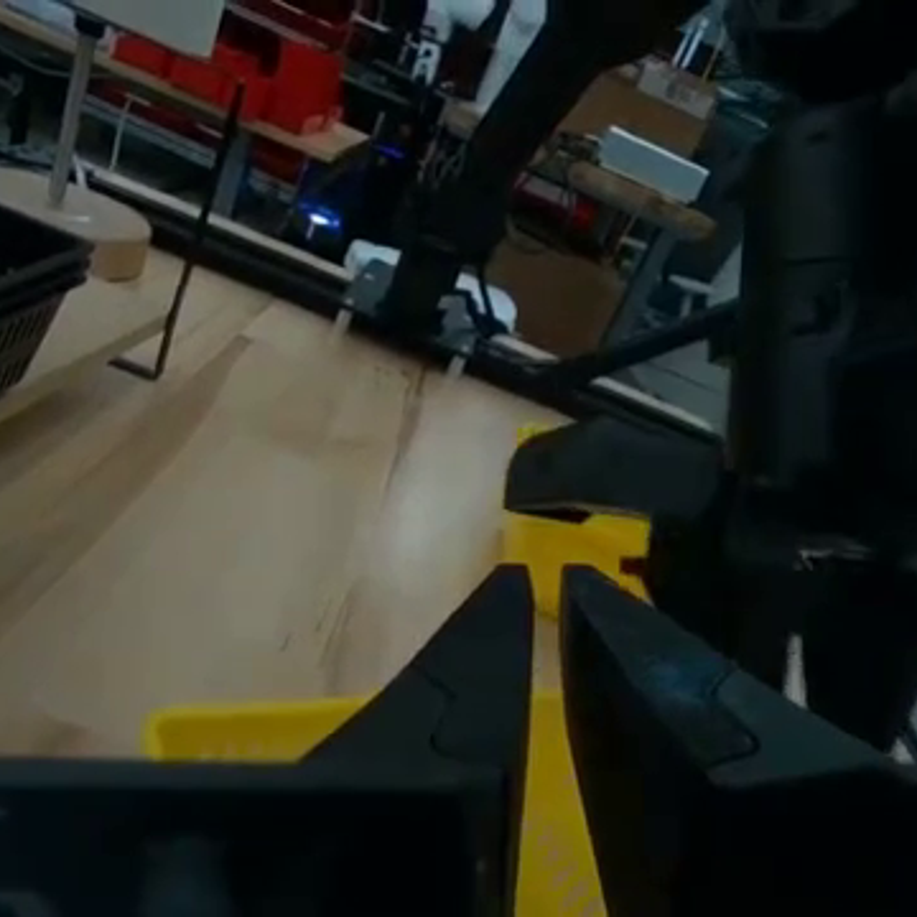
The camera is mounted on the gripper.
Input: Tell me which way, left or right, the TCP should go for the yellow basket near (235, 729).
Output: Pretty sure it's left.
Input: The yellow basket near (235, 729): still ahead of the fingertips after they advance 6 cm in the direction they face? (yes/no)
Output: yes
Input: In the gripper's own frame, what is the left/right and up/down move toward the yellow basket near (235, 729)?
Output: Go 7.8 cm to the left and 8.9 cm down.
